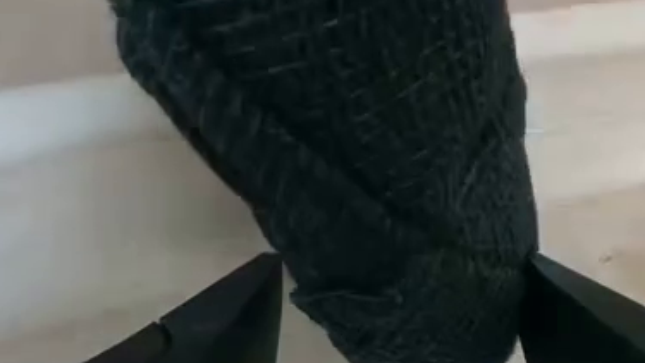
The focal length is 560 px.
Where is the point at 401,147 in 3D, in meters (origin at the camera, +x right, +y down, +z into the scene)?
(0.010, -0.005, 0.073)

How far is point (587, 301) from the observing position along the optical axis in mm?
79

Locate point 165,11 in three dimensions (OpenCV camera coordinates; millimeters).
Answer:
(-18, -19, 63)

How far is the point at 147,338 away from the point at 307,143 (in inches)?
1.25

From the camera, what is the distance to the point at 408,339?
89 millimetres

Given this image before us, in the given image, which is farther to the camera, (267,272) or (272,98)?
(267,272)

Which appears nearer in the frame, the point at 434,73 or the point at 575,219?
the point at 434,73

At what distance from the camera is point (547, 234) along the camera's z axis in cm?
13.1

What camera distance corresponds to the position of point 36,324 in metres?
0.10

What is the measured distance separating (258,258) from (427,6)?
2.15 inches

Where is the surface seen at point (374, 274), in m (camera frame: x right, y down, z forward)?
(0.008, 0.014, 0.082)

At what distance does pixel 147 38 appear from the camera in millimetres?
66

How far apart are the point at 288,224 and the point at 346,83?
23 mm

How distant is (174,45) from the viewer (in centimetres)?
6.6

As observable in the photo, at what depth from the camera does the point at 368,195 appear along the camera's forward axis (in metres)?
0.08

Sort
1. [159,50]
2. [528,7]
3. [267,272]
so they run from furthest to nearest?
[528,7]
[267,272]
[159,50]

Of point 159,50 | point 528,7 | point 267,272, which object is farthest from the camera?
point 528,7

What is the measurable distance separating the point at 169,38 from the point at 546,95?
9.3 cm

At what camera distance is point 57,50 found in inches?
3.97

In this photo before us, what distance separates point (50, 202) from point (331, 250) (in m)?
0.06

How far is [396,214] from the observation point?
0.255 feet
